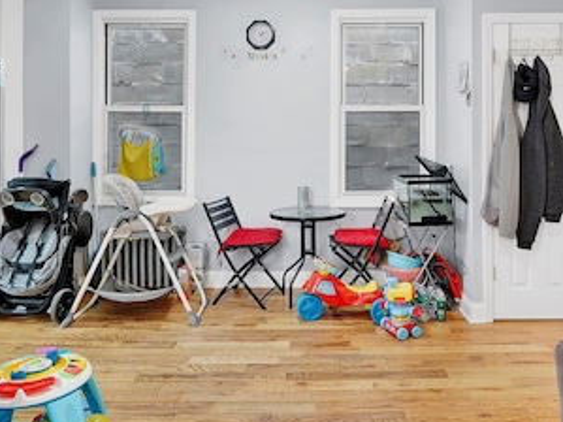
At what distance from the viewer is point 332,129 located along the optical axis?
430cm

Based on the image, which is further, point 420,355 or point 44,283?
point 44,283

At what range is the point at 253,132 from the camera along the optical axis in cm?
439

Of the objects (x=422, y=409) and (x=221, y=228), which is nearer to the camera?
(x=422, y=409)

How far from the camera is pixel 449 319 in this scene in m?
3.53

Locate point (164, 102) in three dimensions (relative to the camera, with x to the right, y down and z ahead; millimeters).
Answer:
(-953, -933, 4530)

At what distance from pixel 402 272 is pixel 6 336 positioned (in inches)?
97.7

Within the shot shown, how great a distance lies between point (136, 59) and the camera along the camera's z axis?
178 inches

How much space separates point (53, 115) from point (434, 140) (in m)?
2.97

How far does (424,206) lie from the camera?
3671 millimetres

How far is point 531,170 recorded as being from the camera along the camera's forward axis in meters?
3.14

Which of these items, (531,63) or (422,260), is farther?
(422,260)

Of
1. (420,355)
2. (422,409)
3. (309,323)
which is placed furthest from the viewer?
(309,323)

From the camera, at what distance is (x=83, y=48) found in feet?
14.1

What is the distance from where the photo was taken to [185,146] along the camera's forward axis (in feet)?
14.7

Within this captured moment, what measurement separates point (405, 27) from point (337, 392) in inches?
118

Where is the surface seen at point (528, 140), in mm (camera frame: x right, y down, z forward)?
(1578, -448, 3137)

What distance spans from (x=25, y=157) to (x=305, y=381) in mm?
2738

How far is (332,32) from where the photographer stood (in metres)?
4.18

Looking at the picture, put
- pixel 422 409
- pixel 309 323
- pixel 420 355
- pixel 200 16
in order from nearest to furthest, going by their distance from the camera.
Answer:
1. pixel 422 409
2. pixel 420 355
3. pixel 309 323
4. pixel 200 16

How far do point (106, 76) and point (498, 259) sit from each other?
11.2 ft

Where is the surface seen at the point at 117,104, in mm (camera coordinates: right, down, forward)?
(-1340, -918, 4574)

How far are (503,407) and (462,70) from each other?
84.8 inches
